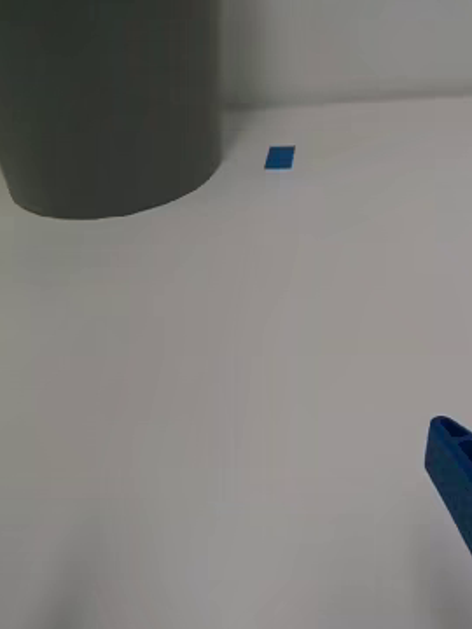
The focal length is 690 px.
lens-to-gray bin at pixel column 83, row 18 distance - 35.2 centimeters
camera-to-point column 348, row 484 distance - 25.4 centimeters
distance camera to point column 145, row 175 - 42.3 centimeters
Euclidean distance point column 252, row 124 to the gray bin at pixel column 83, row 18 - 21.4 centimeters
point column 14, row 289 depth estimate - 37.4 centimeters
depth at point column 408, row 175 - 44.5 centimeters
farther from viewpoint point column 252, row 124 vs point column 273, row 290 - point column 252, row 124
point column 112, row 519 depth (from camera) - 24.8 centimeters
